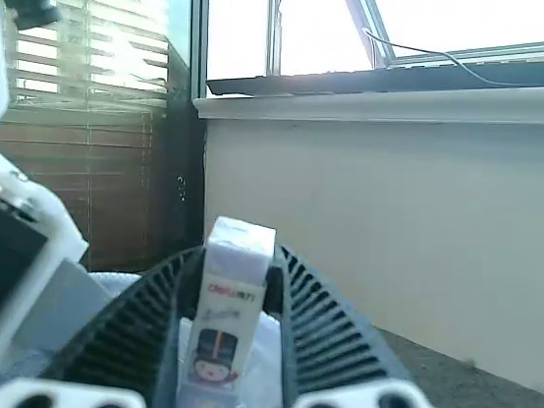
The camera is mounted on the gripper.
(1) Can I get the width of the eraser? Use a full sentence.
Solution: To fit around the eraser, the fingers should spread 0.7 inches.
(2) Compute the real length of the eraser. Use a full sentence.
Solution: The real-world length of the eraser comes to approximately 1.8 inches.
